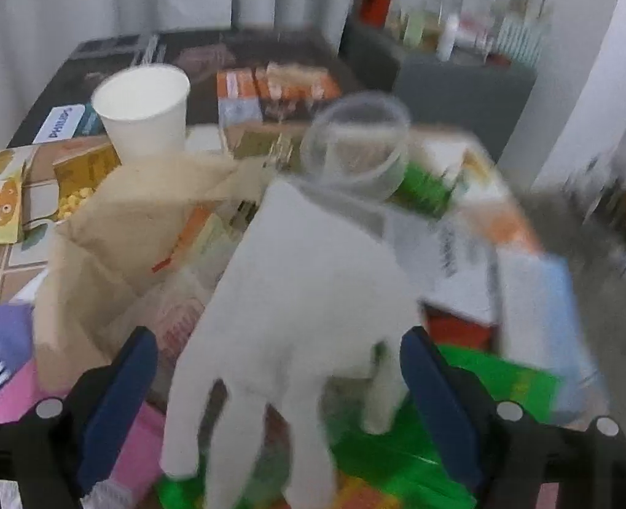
measured depth of the white glove at pixel (292, 316) (millimeters): 169
nearer of the green wrapper at pixel (397, 500) and the spot at pixel (462, 178): green wrapper at pixel (397, 500)
range to the spot at pixel (426, 213) (millimeters): 311
the spot at pixel (295, 390)-the spot at pixel (536, 264) closer to camera: spot at pixel (295, 390)
the spot at pixel (303, 417) z-depth (millimeters): 155
camera-to-spot at pixel (235, 10) distance (millimeters): 714
